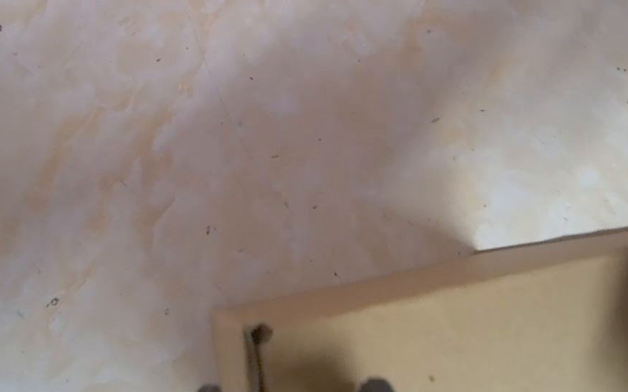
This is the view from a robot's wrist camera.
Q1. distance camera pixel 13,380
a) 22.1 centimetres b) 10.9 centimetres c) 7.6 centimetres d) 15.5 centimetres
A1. a

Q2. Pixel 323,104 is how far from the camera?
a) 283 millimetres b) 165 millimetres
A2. a

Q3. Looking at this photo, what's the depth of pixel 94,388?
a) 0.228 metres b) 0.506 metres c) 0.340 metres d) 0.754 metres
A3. a

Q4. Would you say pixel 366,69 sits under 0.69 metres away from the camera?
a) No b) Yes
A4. b

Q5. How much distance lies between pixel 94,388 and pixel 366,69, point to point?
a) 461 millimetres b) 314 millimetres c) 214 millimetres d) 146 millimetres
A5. c

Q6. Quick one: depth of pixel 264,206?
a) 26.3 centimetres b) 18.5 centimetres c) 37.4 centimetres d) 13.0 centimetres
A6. a

